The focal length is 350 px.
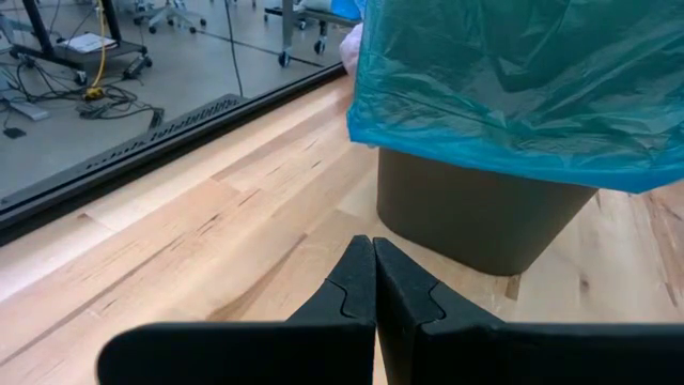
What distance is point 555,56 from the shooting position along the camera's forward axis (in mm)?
166

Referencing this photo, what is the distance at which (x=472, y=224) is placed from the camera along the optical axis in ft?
0.862

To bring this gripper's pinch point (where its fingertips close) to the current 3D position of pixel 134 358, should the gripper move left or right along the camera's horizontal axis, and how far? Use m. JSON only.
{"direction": "left", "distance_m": 0.031}

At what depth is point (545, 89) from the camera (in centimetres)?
17.3

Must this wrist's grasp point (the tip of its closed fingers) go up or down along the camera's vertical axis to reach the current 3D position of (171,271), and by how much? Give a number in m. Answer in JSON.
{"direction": "down", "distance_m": 0.039}

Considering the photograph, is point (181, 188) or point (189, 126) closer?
point (181, 188)

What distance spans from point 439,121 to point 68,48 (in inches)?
115.71

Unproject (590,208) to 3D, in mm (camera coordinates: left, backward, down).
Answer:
(-274, -382, 13)

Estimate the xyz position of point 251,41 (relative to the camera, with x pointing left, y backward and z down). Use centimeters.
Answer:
(88.6, -328.8, -147.6)

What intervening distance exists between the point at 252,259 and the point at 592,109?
0.799 feet

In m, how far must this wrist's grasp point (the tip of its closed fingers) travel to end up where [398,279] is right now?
0.034

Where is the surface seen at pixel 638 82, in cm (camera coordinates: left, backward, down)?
(-12.6, -14.7, -4.9)

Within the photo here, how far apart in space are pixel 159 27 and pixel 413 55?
4143mm

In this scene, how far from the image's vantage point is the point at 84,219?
0.977 feet

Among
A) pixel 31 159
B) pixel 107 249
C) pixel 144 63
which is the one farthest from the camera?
pixel 144 63

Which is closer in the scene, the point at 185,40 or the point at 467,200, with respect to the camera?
the point at 467,200

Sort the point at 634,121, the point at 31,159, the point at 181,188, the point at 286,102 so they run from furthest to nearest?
the point at 31,159 > the point at 286,102 > the point at 181,188 > the point at 634,121

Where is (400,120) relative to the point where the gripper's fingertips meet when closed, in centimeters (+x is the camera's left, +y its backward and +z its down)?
(-2.4, -10.4, -6.6)

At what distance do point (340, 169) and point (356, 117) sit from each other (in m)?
0.173

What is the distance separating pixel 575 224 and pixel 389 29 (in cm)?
29.6

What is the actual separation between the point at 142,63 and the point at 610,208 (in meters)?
3.049

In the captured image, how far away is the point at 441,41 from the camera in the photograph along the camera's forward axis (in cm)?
18.8

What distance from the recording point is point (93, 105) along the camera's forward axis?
207.0cm

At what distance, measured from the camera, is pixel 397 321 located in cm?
7.5

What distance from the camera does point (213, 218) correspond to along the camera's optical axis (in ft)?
1.027

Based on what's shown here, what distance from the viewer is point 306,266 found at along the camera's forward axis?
0.280 m

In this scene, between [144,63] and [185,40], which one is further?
[185,40]
